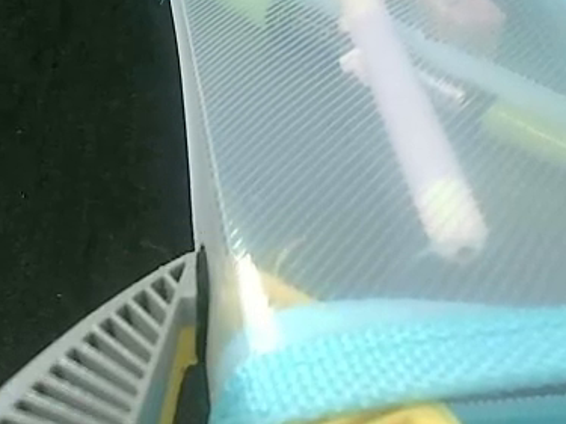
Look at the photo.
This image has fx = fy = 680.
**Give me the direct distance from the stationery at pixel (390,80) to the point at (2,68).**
15.0 cm

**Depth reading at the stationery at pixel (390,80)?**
18.7 cm

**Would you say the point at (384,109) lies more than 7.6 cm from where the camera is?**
yes

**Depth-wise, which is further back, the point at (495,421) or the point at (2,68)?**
the point at (2,68)

